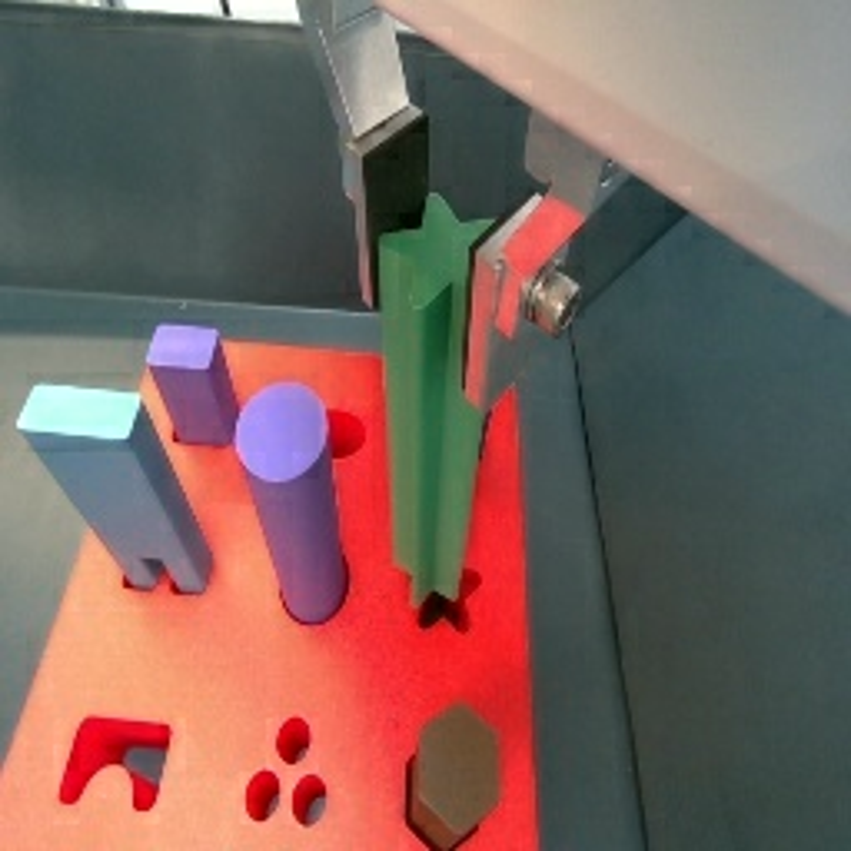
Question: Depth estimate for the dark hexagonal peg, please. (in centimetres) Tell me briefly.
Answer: 18.2cm from the camera.

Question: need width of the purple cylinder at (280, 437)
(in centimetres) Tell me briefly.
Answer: Approximately 2.8cm.

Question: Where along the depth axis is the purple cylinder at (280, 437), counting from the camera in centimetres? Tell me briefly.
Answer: Estimated at 18.2cm.

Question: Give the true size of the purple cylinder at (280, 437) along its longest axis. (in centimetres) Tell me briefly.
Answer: 10.2cm or so.

